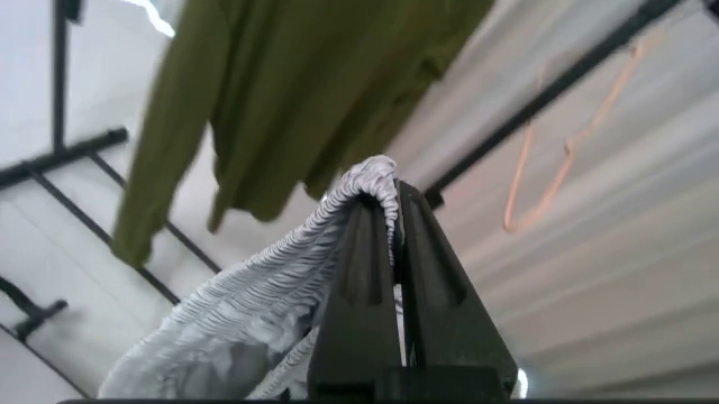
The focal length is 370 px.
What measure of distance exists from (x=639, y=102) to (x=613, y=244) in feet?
1.38

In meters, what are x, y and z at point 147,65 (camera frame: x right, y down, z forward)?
(-0.778, -0.505, 1.337)

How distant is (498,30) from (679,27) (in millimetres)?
384

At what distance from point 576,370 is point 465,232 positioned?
2.217 feet

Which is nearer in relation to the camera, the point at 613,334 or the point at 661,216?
the point at 661,216

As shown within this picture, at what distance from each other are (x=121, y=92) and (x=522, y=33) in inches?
49.84

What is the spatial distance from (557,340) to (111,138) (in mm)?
1664

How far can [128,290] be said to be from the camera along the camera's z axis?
0.91 m

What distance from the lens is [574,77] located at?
1.492ft

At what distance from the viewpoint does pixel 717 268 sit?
97.1 centimetres

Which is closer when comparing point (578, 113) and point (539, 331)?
point (578, 113)

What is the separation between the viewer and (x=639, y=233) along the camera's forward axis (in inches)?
40.29

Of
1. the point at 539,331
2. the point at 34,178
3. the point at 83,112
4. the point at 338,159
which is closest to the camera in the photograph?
the point at 338,159

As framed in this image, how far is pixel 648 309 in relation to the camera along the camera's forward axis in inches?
43.68

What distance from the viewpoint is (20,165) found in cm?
89.8

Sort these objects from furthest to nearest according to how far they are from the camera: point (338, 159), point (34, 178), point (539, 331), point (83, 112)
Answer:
point (539, 331), point (83, 112), point (34, 178), point (338, 159)

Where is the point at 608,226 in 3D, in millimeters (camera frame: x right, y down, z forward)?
(739, 73, 1056)

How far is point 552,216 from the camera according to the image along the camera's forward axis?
3.728 feet

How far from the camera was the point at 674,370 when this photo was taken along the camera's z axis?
1.13 meters

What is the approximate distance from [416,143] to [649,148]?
25.25 inches

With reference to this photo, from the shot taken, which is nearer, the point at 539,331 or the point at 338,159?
the point at 338,159

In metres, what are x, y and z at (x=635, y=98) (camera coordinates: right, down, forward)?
(0.694, -0.257, 0.894)

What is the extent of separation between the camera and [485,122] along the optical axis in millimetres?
1094
